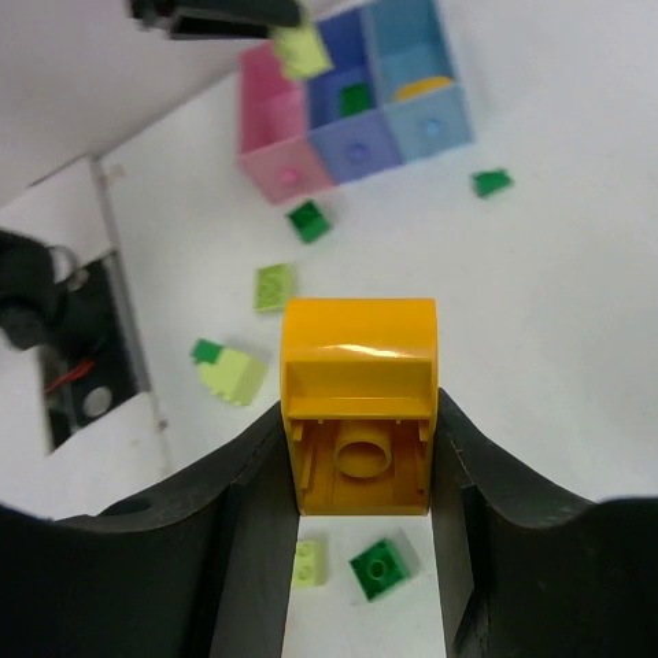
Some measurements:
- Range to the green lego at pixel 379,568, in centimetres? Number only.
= 38.8
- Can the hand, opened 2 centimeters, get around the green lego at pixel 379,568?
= No
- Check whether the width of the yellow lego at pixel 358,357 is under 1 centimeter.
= No
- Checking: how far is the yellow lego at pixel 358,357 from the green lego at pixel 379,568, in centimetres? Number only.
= 32.2
